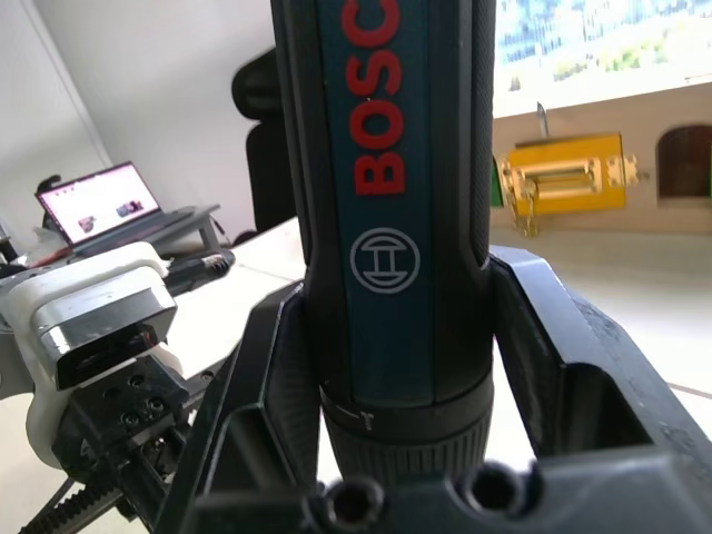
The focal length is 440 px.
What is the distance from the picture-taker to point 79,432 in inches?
6.41

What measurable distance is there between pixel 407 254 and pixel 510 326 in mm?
22

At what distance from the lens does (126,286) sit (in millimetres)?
158

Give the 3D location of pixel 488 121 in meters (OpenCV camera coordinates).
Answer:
(0.021, -0.022, 0.068)

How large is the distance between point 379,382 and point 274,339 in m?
0.021

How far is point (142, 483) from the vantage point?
16.0 cm

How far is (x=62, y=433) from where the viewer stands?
16.8 centimetres

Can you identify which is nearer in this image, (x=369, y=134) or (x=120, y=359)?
(x=369, y=134)

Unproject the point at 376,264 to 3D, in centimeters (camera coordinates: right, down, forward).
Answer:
(0.3, 0.0, 7.1)

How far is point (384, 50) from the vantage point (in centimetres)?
6.1

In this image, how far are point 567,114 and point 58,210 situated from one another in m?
1.357

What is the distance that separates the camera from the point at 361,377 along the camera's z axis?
8.0cm

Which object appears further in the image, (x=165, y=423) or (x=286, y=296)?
(x=165, y=423)

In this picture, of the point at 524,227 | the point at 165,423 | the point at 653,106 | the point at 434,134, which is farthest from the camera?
the point at 524,227

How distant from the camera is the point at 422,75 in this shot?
62mm

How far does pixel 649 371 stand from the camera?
5.8 centimetres

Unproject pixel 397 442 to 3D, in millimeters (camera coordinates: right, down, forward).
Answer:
(8, 34, 84)

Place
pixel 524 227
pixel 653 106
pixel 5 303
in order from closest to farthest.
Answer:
pixel 5 303, pixel 653 106, pixel 524 227

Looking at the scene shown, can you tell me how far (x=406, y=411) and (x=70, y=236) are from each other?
57.40 inches

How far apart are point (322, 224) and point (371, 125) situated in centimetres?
1.8

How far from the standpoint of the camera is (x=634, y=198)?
0.393 m

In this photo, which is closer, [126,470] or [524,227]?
[126,470]
